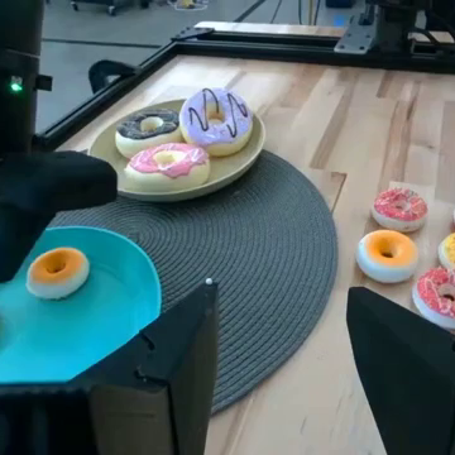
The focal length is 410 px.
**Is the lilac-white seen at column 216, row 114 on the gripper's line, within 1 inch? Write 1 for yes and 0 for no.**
0

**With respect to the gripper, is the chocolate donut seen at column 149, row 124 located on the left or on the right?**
Left, that's it.

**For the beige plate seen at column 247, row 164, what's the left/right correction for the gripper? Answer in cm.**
That's 1.6 centimeters left.

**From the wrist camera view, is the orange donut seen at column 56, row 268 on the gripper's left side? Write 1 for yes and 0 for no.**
1

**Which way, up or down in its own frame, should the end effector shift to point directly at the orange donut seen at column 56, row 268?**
The gripper should go down.

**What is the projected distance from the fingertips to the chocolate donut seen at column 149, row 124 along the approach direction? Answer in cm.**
Close to 39.3 centimeters.

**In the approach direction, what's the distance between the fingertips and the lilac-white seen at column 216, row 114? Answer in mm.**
Something like 383 millimeters.

